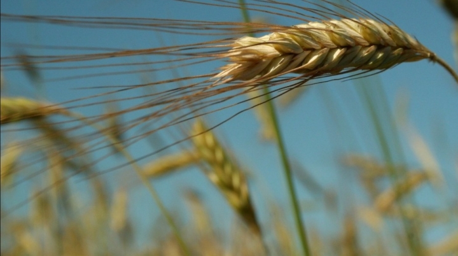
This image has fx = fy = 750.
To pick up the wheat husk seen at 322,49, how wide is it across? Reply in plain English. That'd be about 1.7 centimeters.
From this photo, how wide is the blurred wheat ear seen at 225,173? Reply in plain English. About 1.5 centimeters across.
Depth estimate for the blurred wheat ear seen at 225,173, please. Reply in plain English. I'd estimate 38.7 centimeters.
